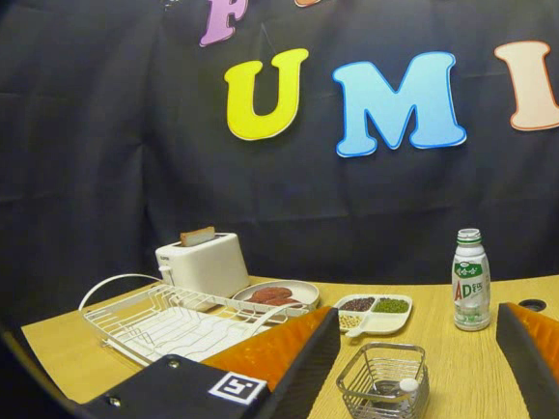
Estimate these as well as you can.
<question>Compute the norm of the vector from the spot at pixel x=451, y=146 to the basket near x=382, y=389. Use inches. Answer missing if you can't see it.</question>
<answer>around 25.5 in</answer>
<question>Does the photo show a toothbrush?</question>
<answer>no</answer>
